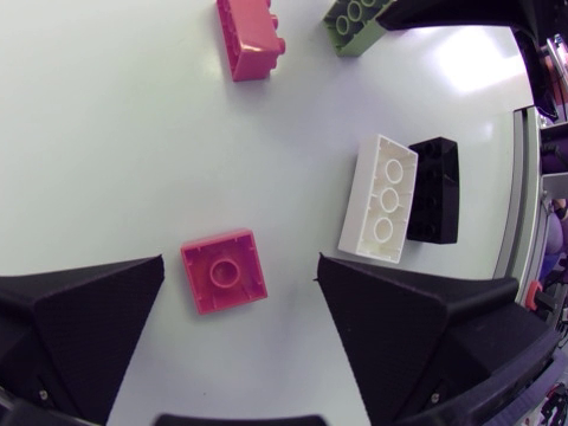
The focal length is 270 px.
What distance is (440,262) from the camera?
182 mm

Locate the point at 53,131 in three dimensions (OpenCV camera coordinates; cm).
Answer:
(-12.3, -4.3, 10.1)

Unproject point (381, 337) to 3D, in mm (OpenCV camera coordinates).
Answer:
(31, 38, 73)

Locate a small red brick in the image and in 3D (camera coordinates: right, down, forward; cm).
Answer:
[224, 271], at (-2.7, 2.7, 11.9)

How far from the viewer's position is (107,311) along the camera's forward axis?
63 mm

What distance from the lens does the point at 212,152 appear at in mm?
129

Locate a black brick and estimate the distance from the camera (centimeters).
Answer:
[434, 191], 14.4 centimeters

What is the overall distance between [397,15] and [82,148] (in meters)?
0.165

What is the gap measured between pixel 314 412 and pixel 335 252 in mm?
121

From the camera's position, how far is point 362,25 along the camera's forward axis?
0.125 meters

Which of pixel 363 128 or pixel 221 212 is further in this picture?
pixel 363 128

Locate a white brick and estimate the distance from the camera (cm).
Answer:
(383, 197), 14.0 cm

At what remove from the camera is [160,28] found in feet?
0.381

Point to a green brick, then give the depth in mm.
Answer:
(356, 18), 123 mm

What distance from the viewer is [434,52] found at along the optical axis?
0.183m

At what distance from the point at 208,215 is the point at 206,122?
0.157 ft

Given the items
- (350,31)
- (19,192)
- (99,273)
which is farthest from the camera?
(350,31)

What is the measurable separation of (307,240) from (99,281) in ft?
0.349

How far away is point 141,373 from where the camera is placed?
120 mm

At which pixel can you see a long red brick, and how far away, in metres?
(249, 39), 0.102 metres

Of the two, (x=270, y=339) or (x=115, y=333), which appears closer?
(x=115, y=333)

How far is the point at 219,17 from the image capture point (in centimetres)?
12.6
